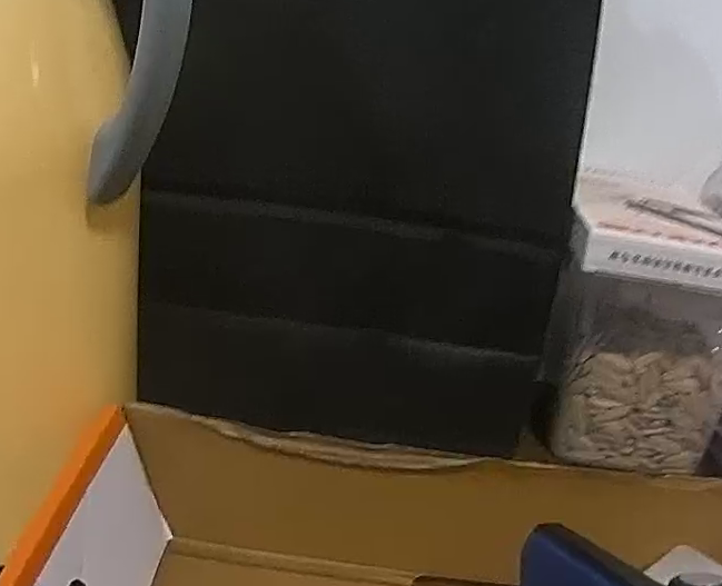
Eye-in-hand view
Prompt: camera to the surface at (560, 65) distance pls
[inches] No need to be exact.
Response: 16 in

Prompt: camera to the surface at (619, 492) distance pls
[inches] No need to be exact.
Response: 13 in

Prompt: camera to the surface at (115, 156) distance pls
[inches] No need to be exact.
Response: 11 in

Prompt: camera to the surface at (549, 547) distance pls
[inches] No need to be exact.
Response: 5 in

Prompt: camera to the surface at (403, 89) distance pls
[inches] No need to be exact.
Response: 16 in

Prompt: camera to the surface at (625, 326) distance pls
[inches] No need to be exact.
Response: 17 in

